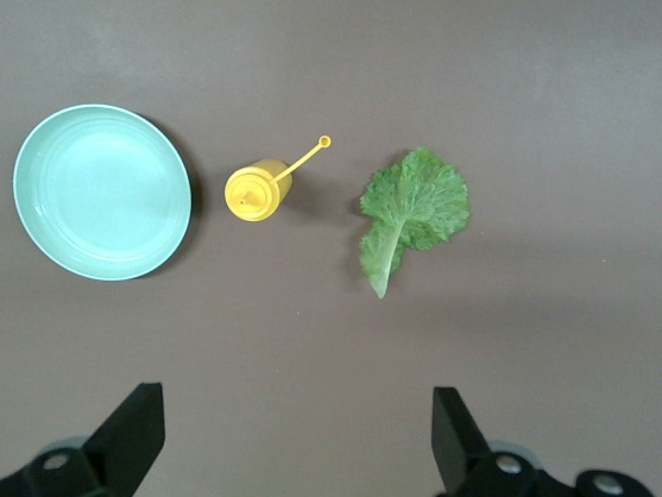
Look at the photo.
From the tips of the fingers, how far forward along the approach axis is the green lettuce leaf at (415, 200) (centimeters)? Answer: 36.4 cm
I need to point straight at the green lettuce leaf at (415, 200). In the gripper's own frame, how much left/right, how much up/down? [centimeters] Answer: 10.8 cm right / 5.0 cm up
